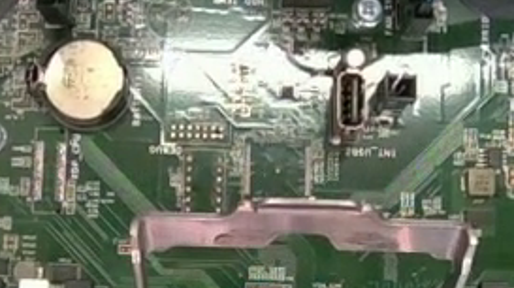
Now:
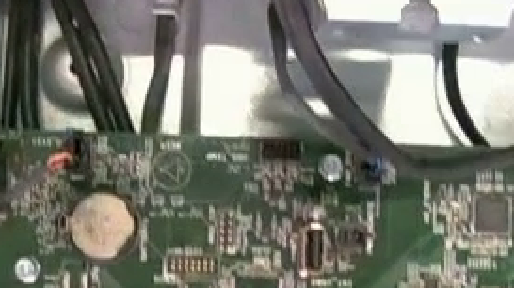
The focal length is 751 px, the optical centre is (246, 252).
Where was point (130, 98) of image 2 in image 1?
out of view
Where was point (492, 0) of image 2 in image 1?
out of view
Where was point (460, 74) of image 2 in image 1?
out of view
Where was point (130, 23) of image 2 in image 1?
out of view
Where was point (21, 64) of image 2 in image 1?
out of view
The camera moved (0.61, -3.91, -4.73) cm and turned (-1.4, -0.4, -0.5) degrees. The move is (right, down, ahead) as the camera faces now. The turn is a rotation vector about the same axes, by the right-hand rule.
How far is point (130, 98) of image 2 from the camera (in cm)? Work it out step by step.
In image 1: out of view, so can't triangulate
Depth ≈ 25.3 cm
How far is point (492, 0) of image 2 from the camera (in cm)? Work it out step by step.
In image 1: out of view, so can't triangulate
Depth ≈ 15.8 cm
